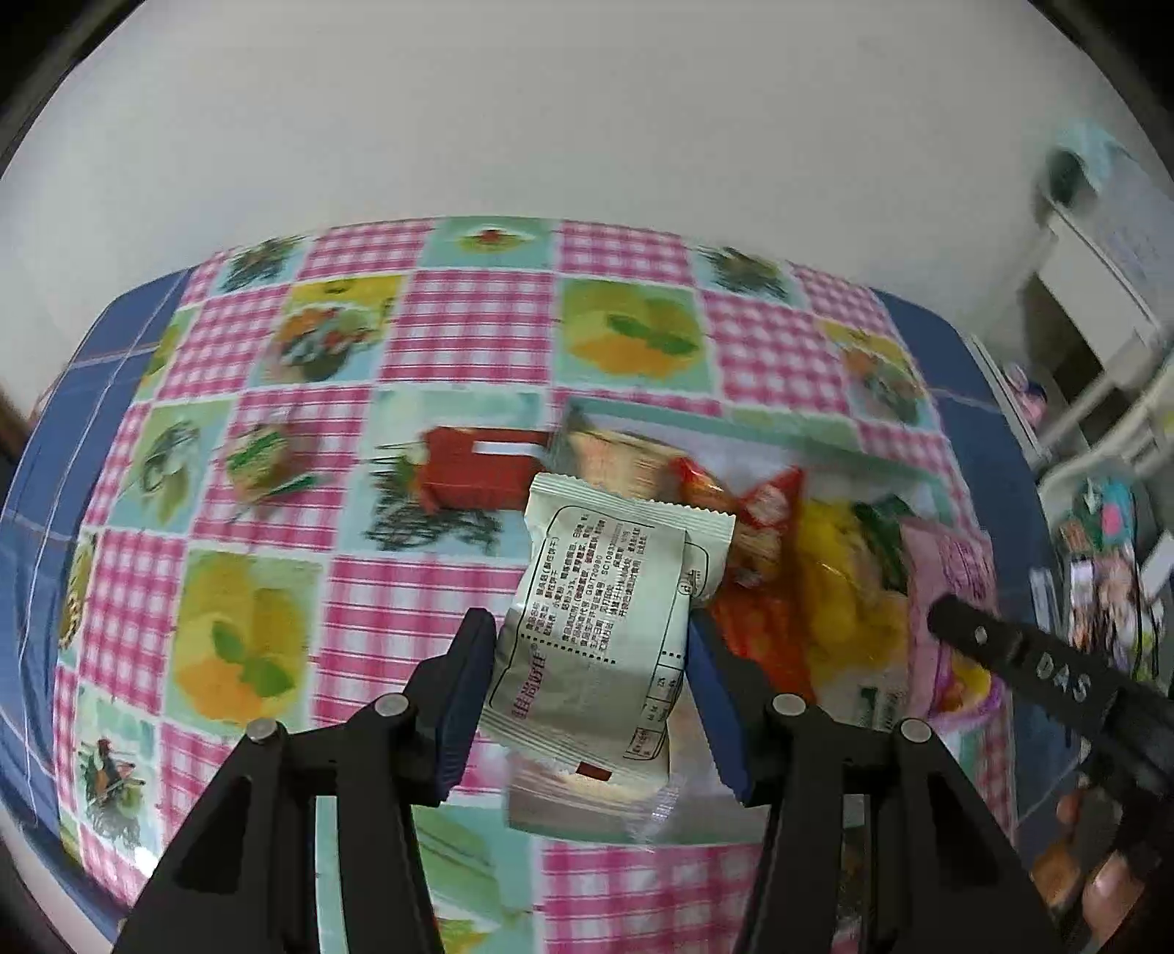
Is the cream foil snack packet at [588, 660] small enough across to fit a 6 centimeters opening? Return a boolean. true
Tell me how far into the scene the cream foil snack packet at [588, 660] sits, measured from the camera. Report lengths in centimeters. 11.1 centimeters
